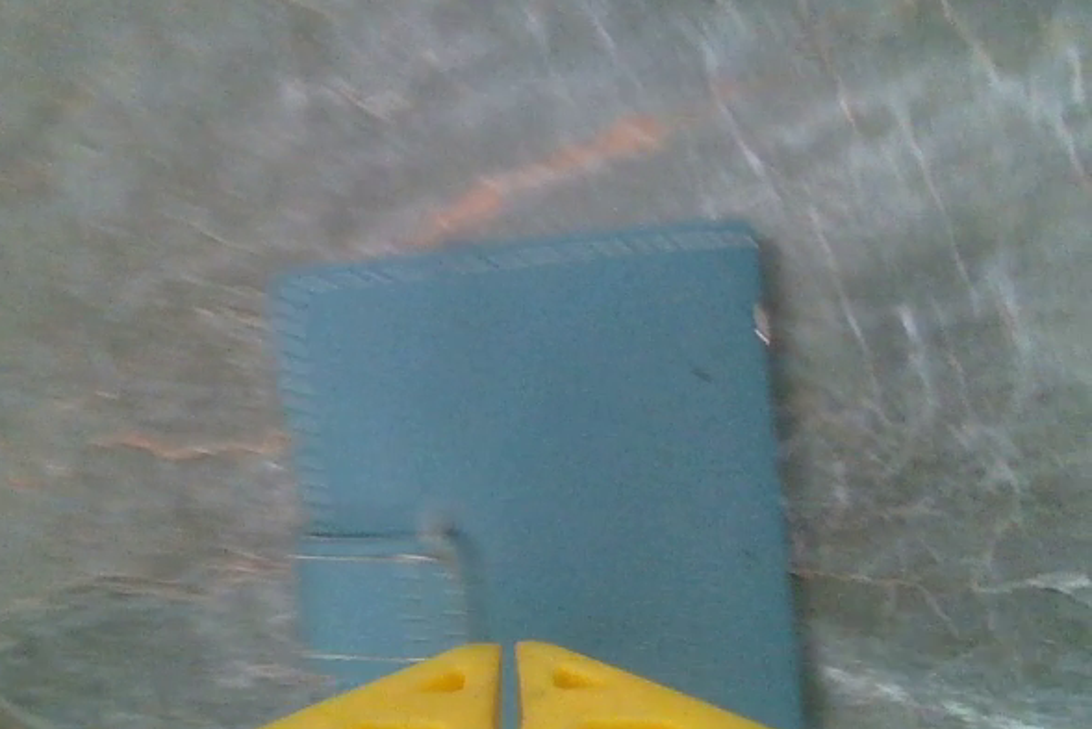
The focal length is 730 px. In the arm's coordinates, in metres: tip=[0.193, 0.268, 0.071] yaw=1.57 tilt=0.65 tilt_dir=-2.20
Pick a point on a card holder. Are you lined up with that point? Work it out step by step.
Card holder: pixel (610, 446)
Going straight down, the gripper lands at: (631, 580)
Error right in the picture ≈ -0.005 m
Error up in the picture ≈ 0.023 m
Picture right, in the arm's axes = (cos(yaw), sin(yaw)) = (cos(1.57), sin(1.57)) = (0.001, 1.000)
Picture up, in the arm's axes = (-sin(yaw), cos(yaw)) = (-1.000, 0.001)
Move = error right × picture right + error up × picture up = -0.005 × (0.001, 1.000) + 0.023 × (-1.000, 0.001) = (-0.023, -0.005) m
Target = tip + move = (0.193, 0.268) + (-0.023, -0.005) = (0.170, 0.263) m
Length of the move = √((-0.023)² + (-0.005)²) = 0.024 m
Lined up (within 0.02 m)? 0.024 ≥ 0.02, so no
